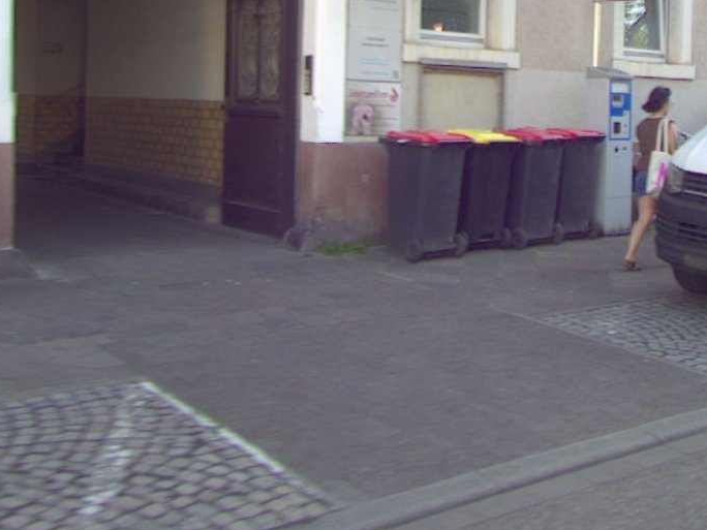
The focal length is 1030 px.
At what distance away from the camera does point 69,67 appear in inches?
615

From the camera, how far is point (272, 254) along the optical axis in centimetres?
858

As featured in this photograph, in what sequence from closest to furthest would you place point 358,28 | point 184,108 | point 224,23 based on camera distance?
point 358,28
point 224,23
point 184,108

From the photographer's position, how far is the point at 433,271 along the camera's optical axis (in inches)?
324

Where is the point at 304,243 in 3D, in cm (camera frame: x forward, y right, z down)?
(894, -41, -19)

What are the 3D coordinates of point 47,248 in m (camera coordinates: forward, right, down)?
(8.50, -2.45, -0.15)

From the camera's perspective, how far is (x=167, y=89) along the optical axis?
1169 cm

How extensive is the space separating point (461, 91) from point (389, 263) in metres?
2.25

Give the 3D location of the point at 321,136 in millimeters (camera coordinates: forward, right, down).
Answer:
(8937, -269, -1078)

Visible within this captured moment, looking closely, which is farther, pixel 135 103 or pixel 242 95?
pixel 135 103

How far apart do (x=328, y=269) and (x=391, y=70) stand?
2.12 m

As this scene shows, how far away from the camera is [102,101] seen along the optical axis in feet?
43.7

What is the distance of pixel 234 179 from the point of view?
10.2 metres

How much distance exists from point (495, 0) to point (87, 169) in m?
6.32

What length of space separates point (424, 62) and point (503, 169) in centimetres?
125

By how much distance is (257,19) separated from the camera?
9.67 meters

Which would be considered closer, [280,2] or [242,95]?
[280,2]

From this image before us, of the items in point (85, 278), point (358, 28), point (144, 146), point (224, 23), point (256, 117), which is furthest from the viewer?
point (144, 146)

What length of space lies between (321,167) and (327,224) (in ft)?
1.58

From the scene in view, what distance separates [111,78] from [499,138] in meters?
6.09

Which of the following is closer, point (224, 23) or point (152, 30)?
point (224, 23)

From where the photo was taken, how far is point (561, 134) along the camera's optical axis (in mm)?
9307

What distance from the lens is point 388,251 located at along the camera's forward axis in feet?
29.5
